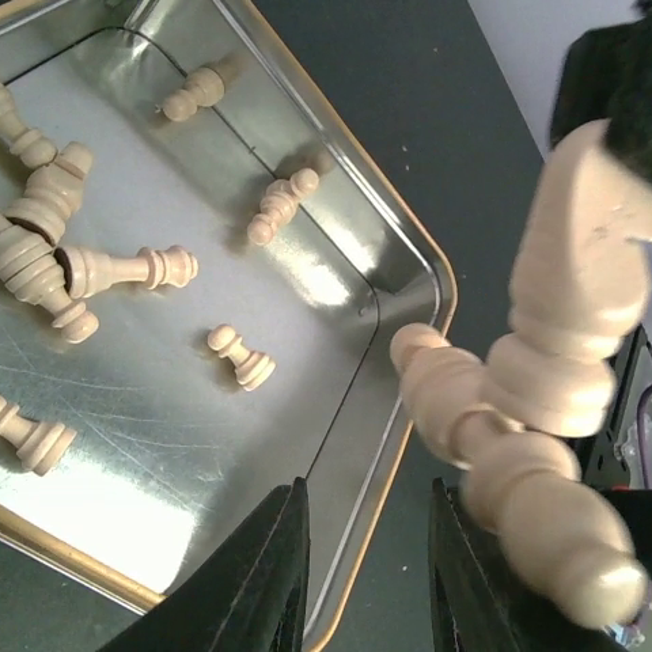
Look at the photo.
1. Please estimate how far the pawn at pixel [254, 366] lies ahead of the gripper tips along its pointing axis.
11.3 centimeters
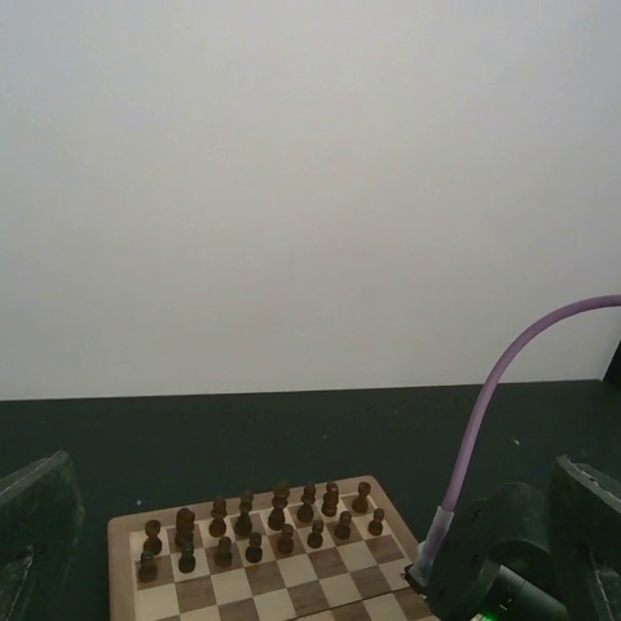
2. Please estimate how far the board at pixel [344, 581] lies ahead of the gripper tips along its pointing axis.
23.5 centimeters
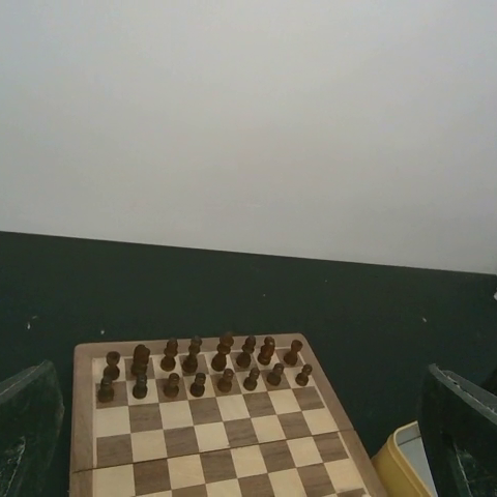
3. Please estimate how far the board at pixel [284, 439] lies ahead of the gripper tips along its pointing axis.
21.7 centimeters
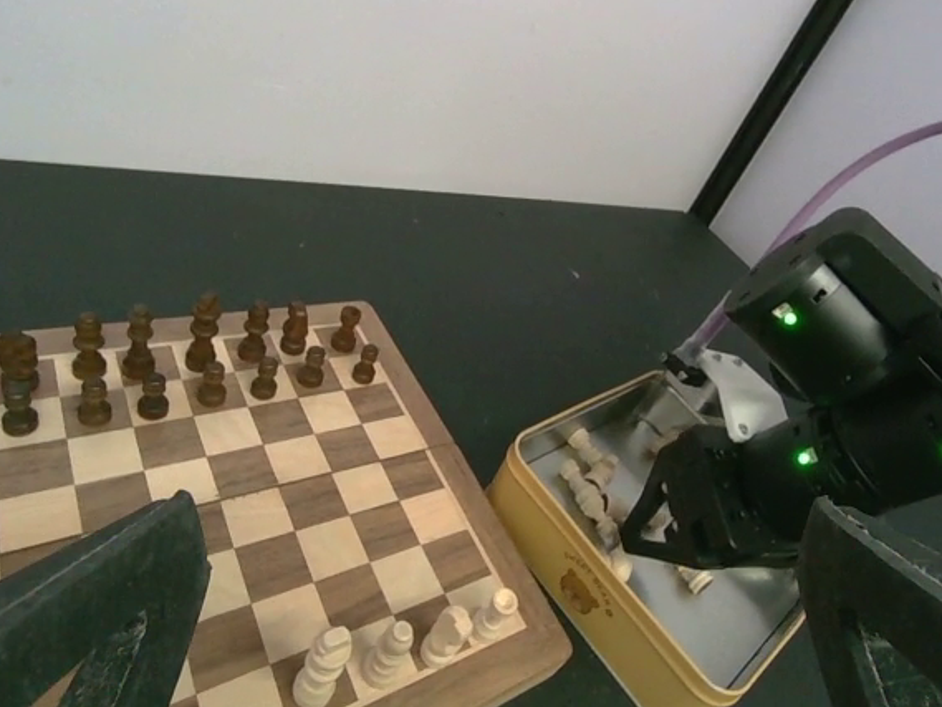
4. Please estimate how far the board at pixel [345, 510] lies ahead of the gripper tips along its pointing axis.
20.1 centimeters
